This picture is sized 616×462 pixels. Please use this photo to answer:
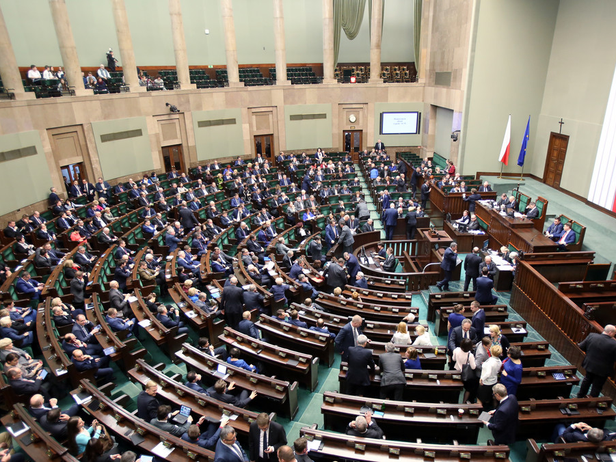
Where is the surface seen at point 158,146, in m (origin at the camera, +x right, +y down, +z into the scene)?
(-6.39, -3.63, 17.88)

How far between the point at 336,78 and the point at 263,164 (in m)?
7.25

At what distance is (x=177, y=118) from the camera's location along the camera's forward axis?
725 inches

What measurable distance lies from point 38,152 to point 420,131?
17.4 meters

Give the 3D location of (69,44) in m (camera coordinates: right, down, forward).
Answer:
(-8.00, -6.27, 14.16)

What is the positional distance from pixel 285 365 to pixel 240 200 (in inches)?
356

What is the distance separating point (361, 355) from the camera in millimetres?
5444

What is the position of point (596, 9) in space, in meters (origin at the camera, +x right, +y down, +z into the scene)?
(9.03, -6.94, 12.36)

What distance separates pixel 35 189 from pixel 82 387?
10.0 m

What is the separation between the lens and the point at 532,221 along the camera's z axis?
11210 millimetres

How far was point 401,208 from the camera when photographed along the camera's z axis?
42.2 feet

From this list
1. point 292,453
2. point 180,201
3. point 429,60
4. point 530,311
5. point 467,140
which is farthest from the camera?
point 429,60

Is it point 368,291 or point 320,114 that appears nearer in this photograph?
point 368,291

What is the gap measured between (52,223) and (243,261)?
6.04 metres

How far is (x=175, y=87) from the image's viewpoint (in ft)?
60.8

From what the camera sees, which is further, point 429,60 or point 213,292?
point 429,60

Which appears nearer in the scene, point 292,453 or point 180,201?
point 292,453

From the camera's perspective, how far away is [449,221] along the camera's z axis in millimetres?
12694

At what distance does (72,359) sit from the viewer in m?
6.53

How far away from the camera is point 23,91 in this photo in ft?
42.9

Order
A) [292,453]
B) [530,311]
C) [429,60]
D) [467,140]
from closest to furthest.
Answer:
[292,453] → [530,311] → [467,140] → [429,60]

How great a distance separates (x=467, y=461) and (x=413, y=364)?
1651 millimetres

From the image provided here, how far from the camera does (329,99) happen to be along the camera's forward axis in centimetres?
2144
